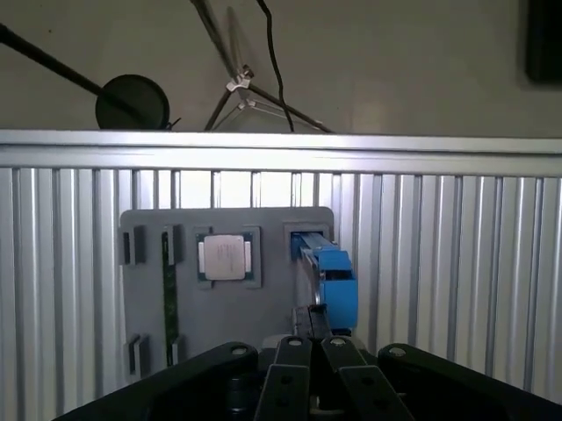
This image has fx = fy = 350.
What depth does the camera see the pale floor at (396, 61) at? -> 45.1 in.
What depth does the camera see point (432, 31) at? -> 45.1 in.
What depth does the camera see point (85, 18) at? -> 45.3 in.
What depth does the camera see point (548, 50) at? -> 42.8 in.
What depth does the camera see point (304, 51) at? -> 45.1 in.
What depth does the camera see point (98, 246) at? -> 13.6 in.
